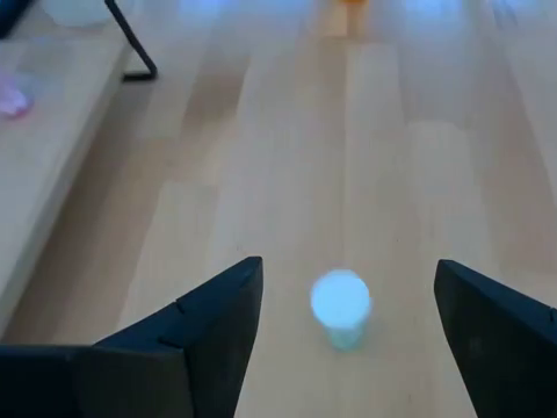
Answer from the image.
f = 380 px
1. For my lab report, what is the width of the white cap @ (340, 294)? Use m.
Looks like 0.026 m.
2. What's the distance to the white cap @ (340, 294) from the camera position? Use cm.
Looks like 16.6 cm.
